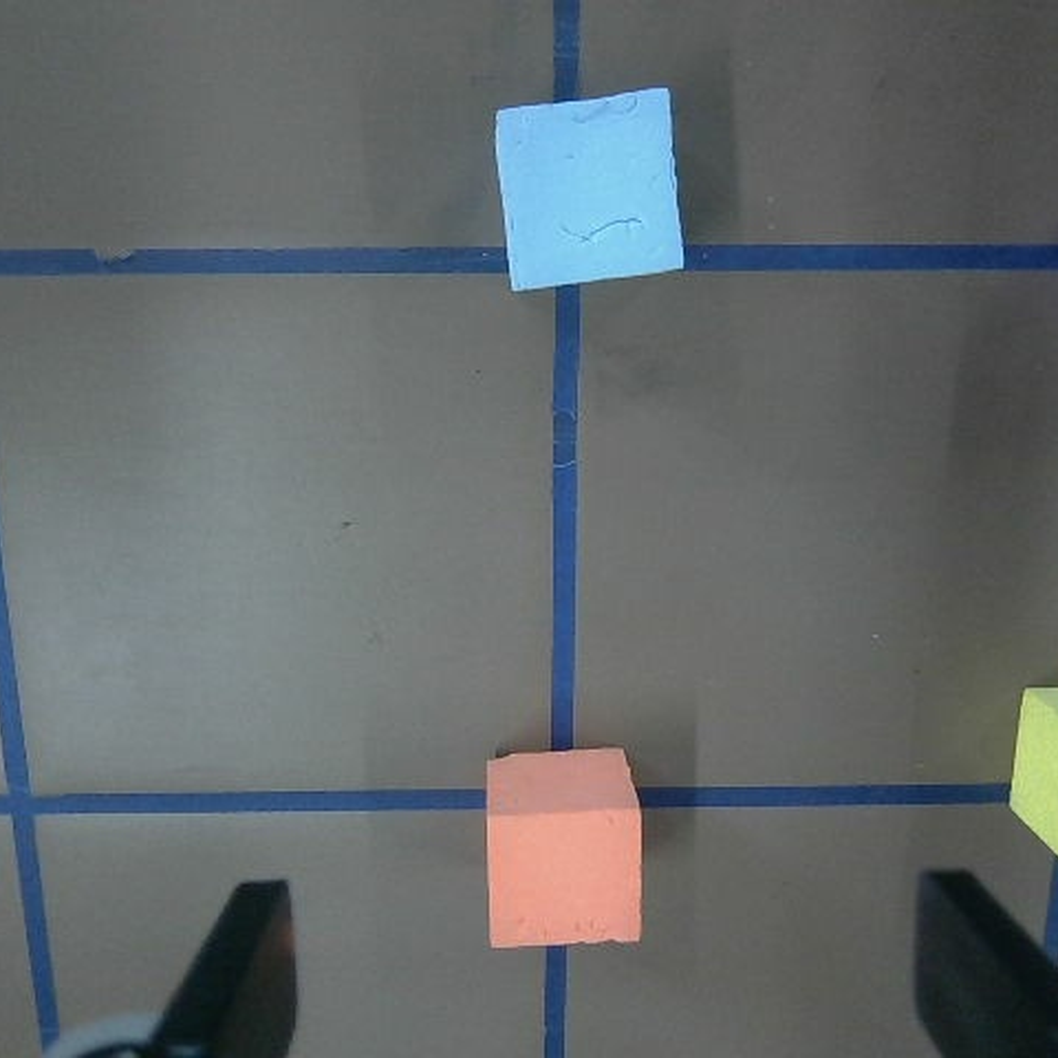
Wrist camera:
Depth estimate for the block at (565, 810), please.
roughly 0.401 meters

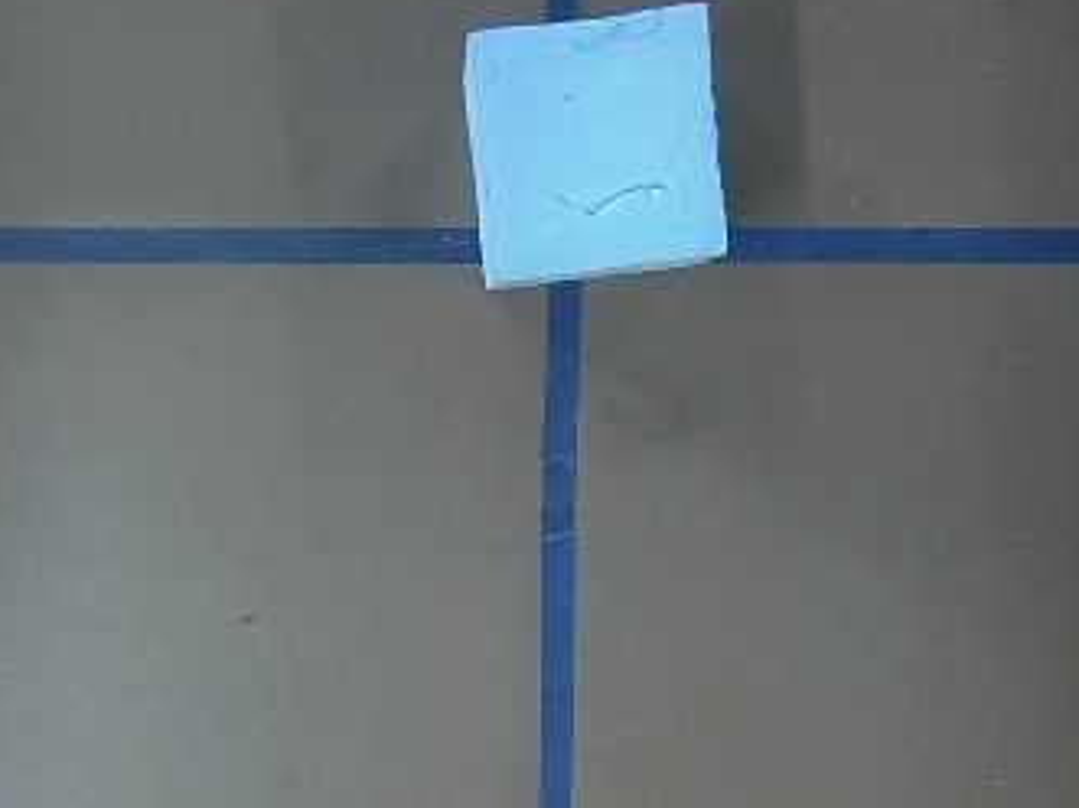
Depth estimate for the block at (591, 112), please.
roughly 0.366 meters

